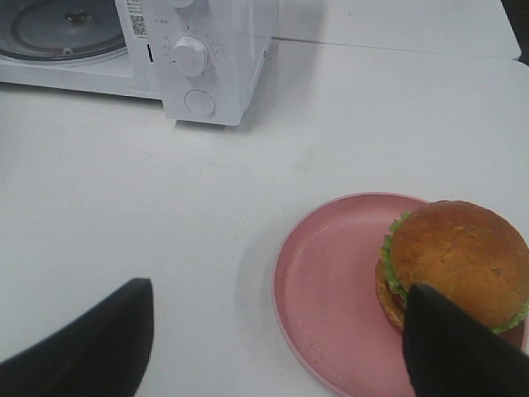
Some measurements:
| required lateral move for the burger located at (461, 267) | Right |
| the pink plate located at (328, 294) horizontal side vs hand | Right |
